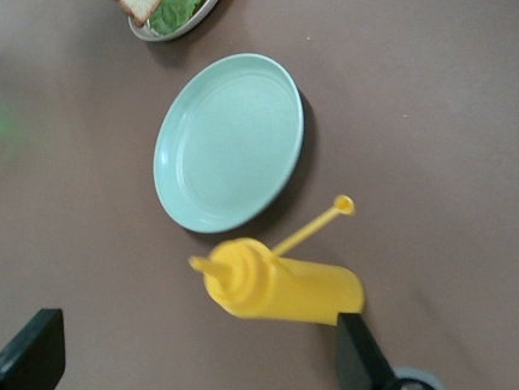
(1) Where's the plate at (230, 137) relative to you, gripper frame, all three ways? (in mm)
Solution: 9 mm right, 35 mm up and 354 mm forward, gripper frame.
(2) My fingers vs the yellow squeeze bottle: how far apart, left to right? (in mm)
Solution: 22 mm right, approximately.
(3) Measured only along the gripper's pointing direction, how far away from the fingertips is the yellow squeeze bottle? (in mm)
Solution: Approximately 108 mm.
